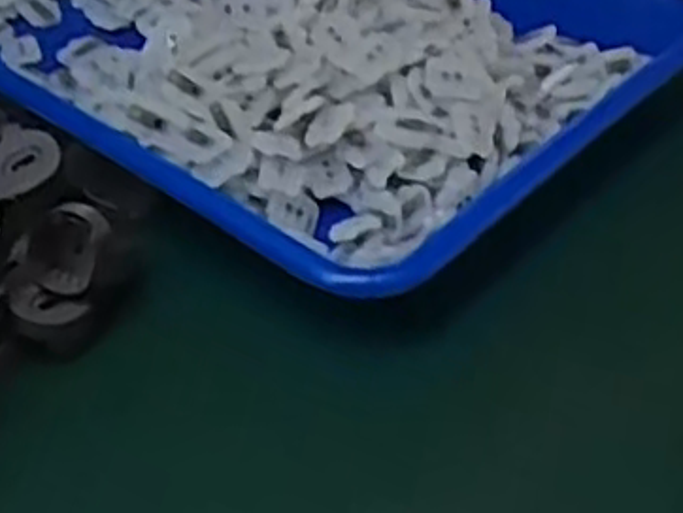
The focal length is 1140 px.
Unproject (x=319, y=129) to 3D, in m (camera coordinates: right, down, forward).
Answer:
(-0.008, -0.048, 0.426)

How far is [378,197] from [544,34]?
5.52 inches

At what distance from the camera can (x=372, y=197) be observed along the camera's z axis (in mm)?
420

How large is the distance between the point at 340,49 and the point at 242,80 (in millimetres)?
43

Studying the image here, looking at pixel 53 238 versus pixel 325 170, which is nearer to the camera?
pixel 53 238

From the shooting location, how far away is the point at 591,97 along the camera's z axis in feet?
1.517

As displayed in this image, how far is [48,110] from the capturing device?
17.69 inches

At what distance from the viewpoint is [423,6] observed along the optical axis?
1.513 feet

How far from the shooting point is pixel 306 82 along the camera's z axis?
43.0cm

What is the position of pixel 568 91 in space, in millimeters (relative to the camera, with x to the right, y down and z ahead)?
(92, -67, 461)

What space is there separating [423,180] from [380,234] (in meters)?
0.028

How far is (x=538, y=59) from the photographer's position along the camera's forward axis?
1.625ft

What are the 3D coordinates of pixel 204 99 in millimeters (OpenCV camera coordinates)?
(-52, -59, 430)

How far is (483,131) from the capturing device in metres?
0.425

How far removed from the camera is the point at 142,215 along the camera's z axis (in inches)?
17.11

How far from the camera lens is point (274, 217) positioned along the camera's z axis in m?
0.418

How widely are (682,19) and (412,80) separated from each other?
0.440ft

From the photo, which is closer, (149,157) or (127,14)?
(149,157)

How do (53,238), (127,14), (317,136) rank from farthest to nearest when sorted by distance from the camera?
1. (127,14)
2. (317,136)
3. (53,238)

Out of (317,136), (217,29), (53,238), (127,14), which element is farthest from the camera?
(127,14)

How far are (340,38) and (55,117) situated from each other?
0.116 meters

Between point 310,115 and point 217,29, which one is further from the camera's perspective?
point 217,29
